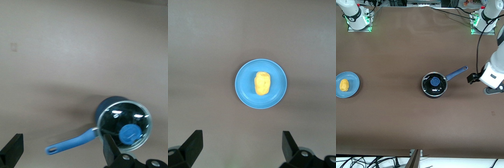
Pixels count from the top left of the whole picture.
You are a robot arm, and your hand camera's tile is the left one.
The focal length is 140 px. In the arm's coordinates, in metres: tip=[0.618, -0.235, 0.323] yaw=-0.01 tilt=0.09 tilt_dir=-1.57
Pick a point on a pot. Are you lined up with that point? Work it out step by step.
Pot: at (110, 104)
Going straight down, the gripper lands at: (69, 86)
Offset right in the picture ≈ 0.126 m
Offset up in the picture ≈ -0.044 m
Picture right, in the arm's axes = (cos(yaw), sin(yaw)) = (cos(-0.01), sin(-0.01)) = (1.000, -0.010)
Picture up, in the arm's axes = (-sin(yaw), cos(yaw)) = (0.010, 1.000)
Move = offset right × picture right + offset up × picture up = 0.126 × (1.000, -0.010) + (-0.044) × (0.010, 1.000) = (0.126, -0.045) m
New position = tip + move = (0.618, -0.235) + (0.126, -0.045) = (0.744, -0.280) m
Length of the move = √(0.126² + (-0.045)²) = 0.134 m
Lined up (within 0.02 m)? 0.134 ≥ 0.02, so no
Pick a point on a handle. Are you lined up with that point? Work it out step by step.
Handle: at (71, 142)
Going straight down, the gripper lands at: (69, 86)
Offset right in the picture ≈ 0.005 m
Offset up in the picture ≈ -0.159 m
Picture right, in the arm's axes = (cos(yaw), sin(yaw)) = (cos(-0.01), sin(-0.01)) = (1.000, -0.010)
Picture up, in the arm's axes = (-sin(yaw), cos(yaw)) = (0.010, 1.000)
Move = offset right × picture right + offset up × picture up = 0.005 × (1.000, -0.010) + (-0.159) × (0.010, 1.000) = (0.003, -0.159) m
New position = tip + move = (0.618, -0.235) + (0.003, -0.159) = (0.621, -0.394) m
Length of the move = √(0.003² + (-0.159)²) = 0.159 m
Lined up (within 0.02 m)? 0.159 ≥ 0.02, so no
